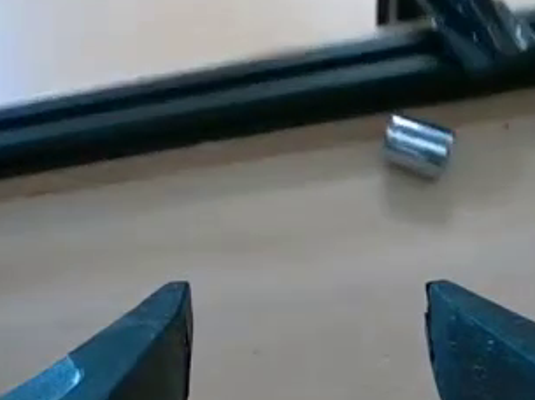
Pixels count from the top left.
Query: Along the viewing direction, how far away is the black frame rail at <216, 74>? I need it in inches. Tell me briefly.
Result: The black frame rail at <216, 74> has a depth from the camera of 8.2 in.
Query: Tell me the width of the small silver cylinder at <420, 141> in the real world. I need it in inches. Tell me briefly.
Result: The small silver cylinder at <420, 141> is roughly 0.9 in across.
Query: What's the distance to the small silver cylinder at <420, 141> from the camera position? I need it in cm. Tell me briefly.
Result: The small silver cylinder at <420, 141> lies at roughly 18.8 cm from the camera.
